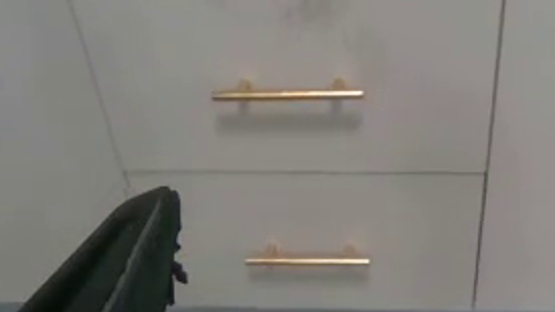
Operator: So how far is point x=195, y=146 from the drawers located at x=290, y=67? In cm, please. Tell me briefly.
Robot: They're about 16.2 cm apart.
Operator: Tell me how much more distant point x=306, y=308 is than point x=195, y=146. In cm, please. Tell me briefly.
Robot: Point x=306, y=308 is 17.5 cm farther back.
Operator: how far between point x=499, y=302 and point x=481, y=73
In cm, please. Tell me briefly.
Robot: Looks like 38.7 cm.
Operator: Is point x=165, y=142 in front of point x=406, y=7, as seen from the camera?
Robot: no
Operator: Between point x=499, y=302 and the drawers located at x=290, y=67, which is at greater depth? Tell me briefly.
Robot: Point x=499, y=302 is further.
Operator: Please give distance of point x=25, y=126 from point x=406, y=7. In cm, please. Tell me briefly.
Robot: Estimated: 46.5 cm.
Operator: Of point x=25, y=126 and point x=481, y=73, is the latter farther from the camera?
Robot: no
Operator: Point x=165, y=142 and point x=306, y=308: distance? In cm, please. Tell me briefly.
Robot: Around 34.6 cm.
